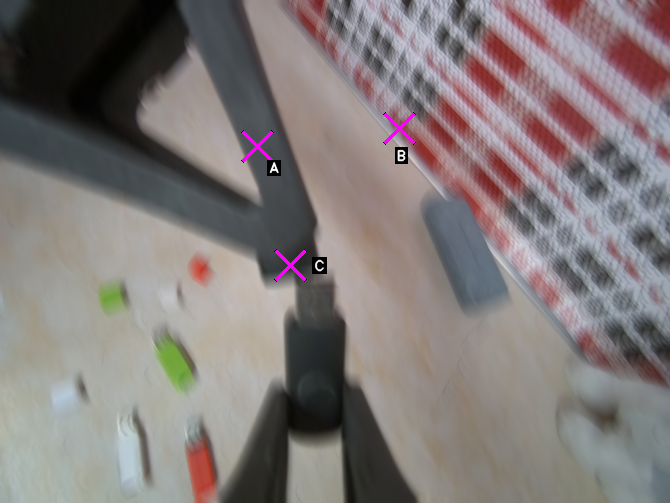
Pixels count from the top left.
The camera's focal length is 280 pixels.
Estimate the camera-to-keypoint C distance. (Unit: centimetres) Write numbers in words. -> Eight centimetres.
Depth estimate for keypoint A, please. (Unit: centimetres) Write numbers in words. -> Six centimetres.
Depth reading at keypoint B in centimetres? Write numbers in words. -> Fifty-six centimetres.
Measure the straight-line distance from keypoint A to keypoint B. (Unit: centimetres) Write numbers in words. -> Fifty-six centimetres.
